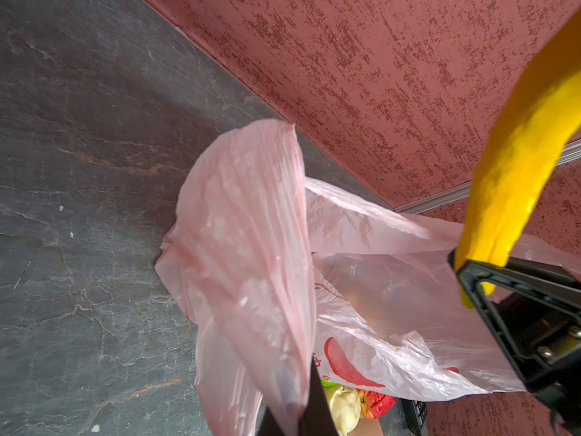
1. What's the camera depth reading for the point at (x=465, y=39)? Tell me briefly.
Looking through the camera, the point at (x=465, y=39) is about 0.463m away.
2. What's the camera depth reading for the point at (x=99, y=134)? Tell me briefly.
Looking through the camera, the point at (x=99, y=134) is about 0.325m away.
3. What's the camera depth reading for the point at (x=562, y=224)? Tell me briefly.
Looking through the camera, the point at (x=562, y=224) is about 0.656m away.
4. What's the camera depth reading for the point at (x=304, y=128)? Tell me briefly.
Looking through the camera, the point at (x=304, y=128) is about 0.673m away.
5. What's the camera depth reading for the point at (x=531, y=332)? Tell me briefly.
Looking through the camera, the point at (x=531, y=332) is about 0.164m away.
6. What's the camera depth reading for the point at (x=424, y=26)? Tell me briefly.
Looking through the camera, the point at (x=424, y=26) is about 0.451m away.
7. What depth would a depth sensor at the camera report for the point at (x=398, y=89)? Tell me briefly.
The camera is separated from the point at (x=398, y=89) by 0.559m.
